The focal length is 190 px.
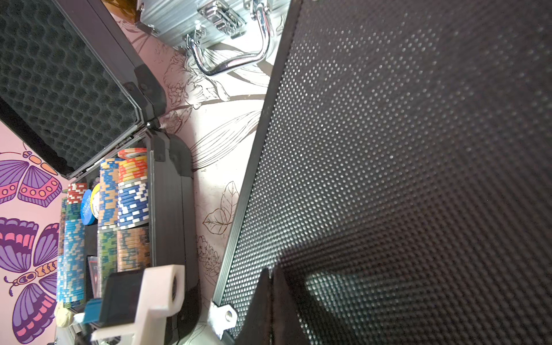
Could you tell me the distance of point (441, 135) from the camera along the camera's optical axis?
0.07m

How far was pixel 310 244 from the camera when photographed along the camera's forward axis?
90 millimetres

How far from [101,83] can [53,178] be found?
0.51 metres

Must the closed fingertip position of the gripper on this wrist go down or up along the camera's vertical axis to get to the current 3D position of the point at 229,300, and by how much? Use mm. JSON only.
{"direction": "down", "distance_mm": 21}

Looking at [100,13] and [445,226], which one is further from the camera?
[100,13]

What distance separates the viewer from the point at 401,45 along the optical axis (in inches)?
2.86

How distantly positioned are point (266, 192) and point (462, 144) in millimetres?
80

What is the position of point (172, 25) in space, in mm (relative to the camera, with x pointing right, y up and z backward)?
(-107, 146, -210)

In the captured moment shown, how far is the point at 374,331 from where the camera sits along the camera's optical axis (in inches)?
2.97

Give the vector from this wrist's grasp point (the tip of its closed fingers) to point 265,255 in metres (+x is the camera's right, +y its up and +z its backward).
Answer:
(-0.004, 0.008, -0.007)

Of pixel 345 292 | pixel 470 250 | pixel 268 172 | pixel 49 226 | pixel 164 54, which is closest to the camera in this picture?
pixel 470 250

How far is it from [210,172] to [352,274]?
0.18 m

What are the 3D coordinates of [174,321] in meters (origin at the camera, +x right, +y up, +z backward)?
(-0.091, -0.134, -0.183)

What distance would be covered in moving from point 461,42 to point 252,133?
15.6 cm

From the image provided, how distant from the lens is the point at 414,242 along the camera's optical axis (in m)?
0.07

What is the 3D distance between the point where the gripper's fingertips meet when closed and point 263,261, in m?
0.01

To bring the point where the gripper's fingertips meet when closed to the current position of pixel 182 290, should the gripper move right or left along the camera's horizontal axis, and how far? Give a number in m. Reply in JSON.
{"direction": "left", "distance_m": 0.070}

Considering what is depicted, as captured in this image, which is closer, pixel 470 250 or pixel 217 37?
pixel 470 250

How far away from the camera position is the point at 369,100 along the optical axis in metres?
0.08

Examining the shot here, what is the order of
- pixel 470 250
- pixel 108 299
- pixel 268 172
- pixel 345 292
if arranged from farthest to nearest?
pixel 108 299 → pixel 268 172 → pixel 345 292 → pixel 470 250

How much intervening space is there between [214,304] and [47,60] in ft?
1.13

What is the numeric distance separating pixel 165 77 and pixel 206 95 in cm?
11.4

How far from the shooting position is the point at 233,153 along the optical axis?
8.23 inches

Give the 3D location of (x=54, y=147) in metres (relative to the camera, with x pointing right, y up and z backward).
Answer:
(-0.413, 0.038, -0.368)

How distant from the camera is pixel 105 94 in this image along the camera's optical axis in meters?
0.24

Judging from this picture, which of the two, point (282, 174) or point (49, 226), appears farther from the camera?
point (49, 226)

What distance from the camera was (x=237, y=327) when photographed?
10.9 cm
